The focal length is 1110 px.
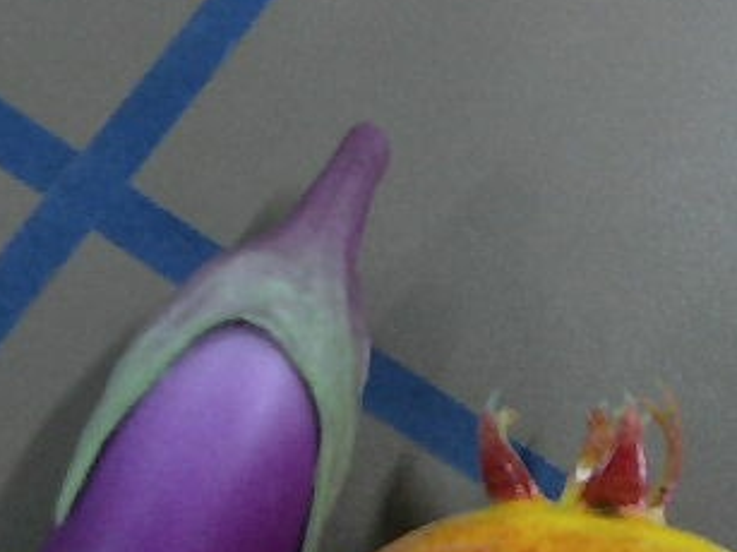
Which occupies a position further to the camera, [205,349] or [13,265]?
[13,265]

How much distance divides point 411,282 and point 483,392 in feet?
0.077

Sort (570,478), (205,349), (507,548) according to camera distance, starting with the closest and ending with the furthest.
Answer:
(507,548), (205,349), (570,478)

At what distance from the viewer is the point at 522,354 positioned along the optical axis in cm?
20.0

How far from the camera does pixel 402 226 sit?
0.667 ft

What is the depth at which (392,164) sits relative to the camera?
20.5 cm

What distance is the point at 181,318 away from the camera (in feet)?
0.548

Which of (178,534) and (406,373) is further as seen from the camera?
(406,373)

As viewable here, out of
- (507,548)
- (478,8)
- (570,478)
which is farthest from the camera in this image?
(478,8)

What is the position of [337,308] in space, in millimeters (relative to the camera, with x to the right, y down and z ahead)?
(-5, 5, 169)

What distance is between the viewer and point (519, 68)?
0.690 feet

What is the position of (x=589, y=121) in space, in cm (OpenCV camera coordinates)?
(4.2, -3.0, 20.9)

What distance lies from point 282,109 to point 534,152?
48 mm

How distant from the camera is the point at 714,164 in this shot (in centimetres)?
20.9

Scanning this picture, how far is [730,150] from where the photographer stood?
0.209 m

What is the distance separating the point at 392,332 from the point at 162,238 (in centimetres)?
4.4

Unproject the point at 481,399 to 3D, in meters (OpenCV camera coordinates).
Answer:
(0.020, 0.022, 0.198)

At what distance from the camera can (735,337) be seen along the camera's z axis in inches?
7.96

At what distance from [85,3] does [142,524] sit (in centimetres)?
10.0

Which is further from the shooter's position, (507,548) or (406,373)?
(406,373)

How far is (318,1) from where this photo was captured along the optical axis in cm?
21.1

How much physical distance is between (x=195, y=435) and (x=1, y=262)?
59 mm
